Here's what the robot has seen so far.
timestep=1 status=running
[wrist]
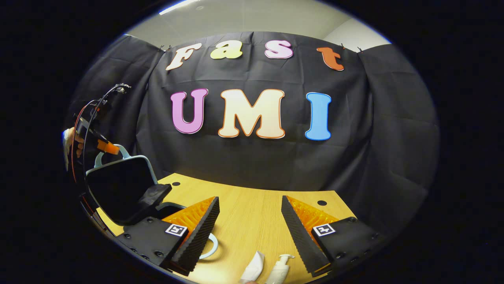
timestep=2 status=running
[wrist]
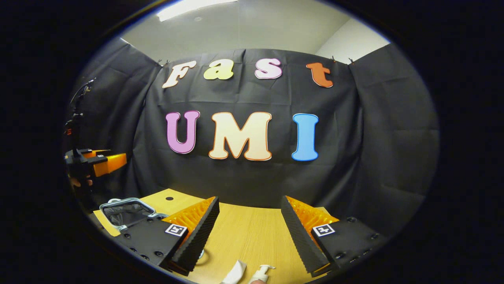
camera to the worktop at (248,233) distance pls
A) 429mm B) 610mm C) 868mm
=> A
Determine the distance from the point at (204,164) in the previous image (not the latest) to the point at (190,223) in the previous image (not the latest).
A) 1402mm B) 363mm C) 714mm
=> C
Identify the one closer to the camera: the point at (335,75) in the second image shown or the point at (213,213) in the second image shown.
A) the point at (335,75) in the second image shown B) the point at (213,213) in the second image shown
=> B
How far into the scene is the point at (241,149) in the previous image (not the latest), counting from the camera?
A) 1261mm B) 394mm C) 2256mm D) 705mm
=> D
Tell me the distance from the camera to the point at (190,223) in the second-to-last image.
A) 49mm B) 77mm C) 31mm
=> B
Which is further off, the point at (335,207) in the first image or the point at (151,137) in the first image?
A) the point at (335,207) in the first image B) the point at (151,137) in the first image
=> B
